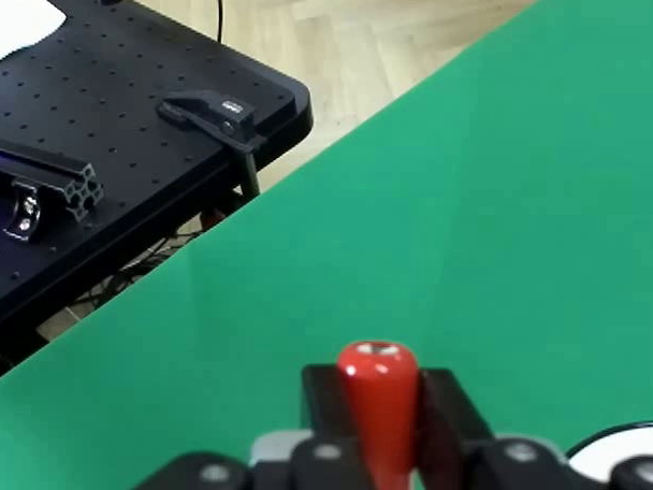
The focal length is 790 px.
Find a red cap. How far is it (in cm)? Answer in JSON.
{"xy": [378, 365], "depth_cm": 16.5}
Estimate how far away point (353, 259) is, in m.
0.471
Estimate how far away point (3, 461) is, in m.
0.430
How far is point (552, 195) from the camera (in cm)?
47.3
